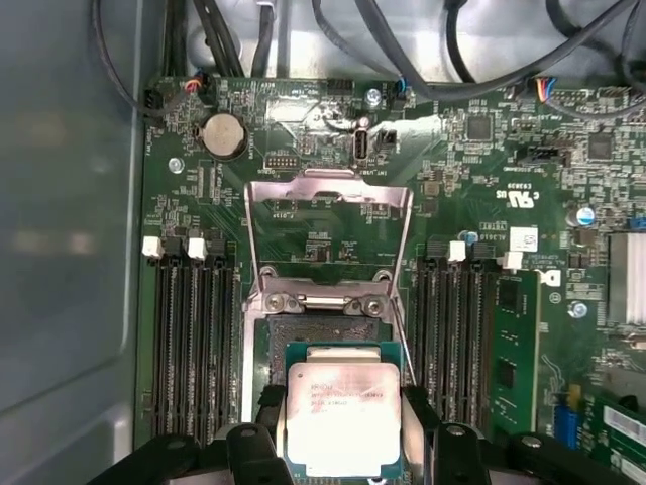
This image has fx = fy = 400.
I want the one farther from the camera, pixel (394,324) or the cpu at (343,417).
pixel (394,324)

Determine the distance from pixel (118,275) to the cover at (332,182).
4 inches

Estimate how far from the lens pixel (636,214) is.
7 inches

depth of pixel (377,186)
8 inches

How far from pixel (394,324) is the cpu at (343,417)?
2 inches

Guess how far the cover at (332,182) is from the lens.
8 inches

